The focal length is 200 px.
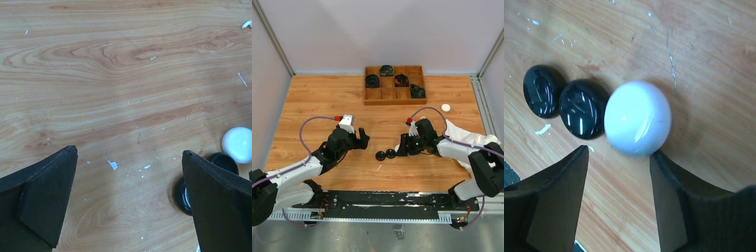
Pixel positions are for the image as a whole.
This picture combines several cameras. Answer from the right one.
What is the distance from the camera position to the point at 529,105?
185mm

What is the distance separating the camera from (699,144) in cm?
13.1

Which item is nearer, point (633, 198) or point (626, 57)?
point (626, 57)

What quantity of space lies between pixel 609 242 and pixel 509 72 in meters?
0.218

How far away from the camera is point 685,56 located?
0.121 m

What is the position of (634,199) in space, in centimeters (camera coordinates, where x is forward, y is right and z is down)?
(17.7, 0.4, 6.4)

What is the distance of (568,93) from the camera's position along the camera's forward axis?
15.4 cm

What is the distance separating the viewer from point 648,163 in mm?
158

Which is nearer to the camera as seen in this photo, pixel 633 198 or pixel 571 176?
pixel 571 176

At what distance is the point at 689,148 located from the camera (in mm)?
136

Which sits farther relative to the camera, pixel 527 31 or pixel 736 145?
pixel 527 31

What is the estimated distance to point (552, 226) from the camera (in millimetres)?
77

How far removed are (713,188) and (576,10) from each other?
0.506 ft

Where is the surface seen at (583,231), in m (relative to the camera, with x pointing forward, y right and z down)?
(0.237, -0.055, 0.123)

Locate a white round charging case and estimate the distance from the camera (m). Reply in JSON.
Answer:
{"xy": [637, 118], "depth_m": 0.118}

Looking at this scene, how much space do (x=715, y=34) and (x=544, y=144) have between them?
0.651ft

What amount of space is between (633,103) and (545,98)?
90 millimetres

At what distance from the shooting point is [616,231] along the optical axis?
0.666ft
